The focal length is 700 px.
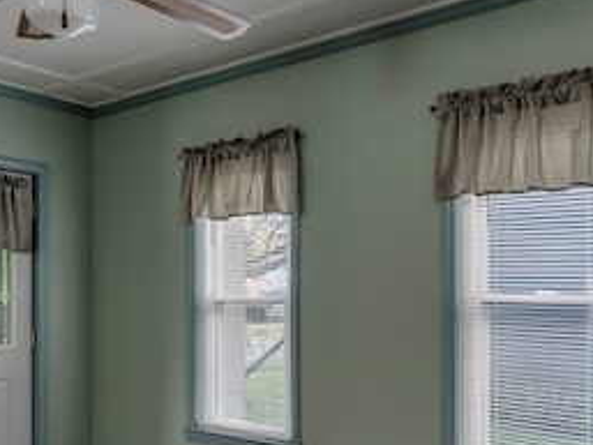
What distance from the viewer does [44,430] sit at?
442 cm

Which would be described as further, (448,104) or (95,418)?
(95,418)

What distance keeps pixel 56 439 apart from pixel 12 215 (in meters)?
1.45

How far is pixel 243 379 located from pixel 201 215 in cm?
96

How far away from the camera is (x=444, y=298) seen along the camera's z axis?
10.1 feet

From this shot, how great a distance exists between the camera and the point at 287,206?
12.0ft

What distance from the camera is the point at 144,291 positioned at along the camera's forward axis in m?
4.43

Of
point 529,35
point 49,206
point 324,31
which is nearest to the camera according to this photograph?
point 529,35

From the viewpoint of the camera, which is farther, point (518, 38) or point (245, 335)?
point (245, 335)

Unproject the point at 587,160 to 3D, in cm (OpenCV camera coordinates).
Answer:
(111, -23, 268)

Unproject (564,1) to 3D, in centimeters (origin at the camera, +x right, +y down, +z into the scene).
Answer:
(108, -88, 290)

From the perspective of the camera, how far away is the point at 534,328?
2.87 metres

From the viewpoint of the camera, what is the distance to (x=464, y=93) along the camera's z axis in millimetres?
3077

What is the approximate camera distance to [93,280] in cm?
479

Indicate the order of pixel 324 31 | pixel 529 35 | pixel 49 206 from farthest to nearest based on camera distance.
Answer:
pixel 49 206 → pixel 324 31 → pixel 529 35

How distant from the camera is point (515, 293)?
115 inches

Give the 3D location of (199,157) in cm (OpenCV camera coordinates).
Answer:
(-55, -35, 411)

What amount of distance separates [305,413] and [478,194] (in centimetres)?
143

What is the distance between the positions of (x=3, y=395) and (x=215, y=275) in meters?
1.55

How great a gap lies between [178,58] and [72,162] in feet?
4.21

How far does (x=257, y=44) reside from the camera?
12.2 feet

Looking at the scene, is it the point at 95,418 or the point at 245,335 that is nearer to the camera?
the point at 245,335

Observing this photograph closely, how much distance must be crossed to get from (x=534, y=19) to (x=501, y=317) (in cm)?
124
